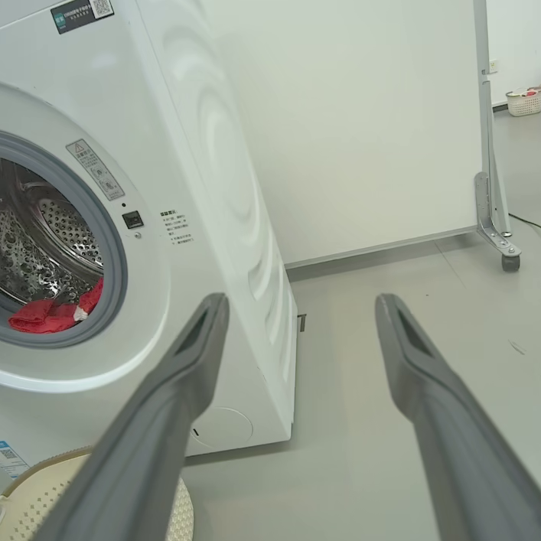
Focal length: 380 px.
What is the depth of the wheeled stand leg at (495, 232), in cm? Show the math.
Physical size ≈ 24.4 cm
Endpoints: (475, 185), (512, 271)
Size in pixels = √((512 - 475)² + (271 - 185)²) = 94 px
Depth = focal length × physical size / size in pixels = 380 × 24.4 / 94 = 98.6 cm
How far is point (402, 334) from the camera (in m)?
0.099
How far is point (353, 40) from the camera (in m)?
0.823
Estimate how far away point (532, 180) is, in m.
1.402
